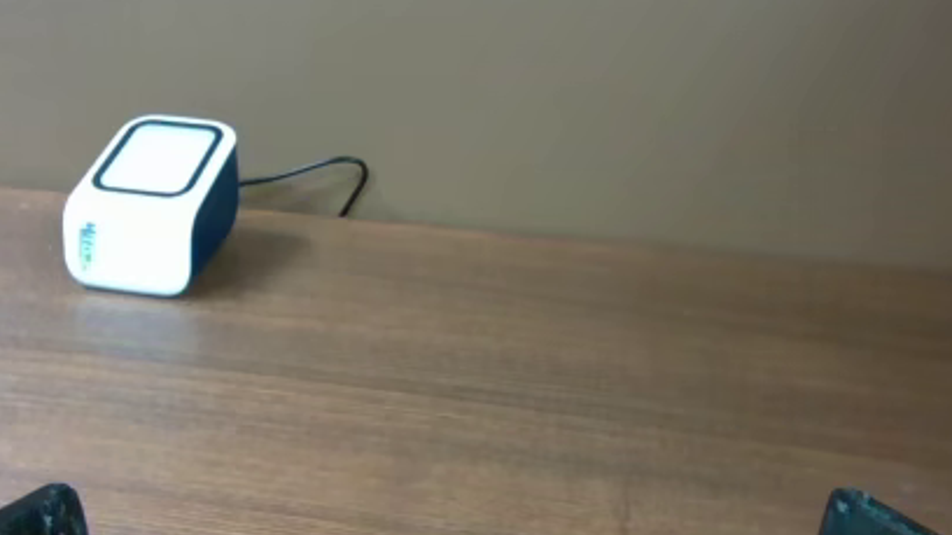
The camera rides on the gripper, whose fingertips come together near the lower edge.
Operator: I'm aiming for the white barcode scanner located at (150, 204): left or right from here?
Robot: left
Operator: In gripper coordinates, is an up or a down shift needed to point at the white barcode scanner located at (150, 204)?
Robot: down
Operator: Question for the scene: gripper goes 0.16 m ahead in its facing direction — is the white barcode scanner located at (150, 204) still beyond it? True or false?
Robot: true
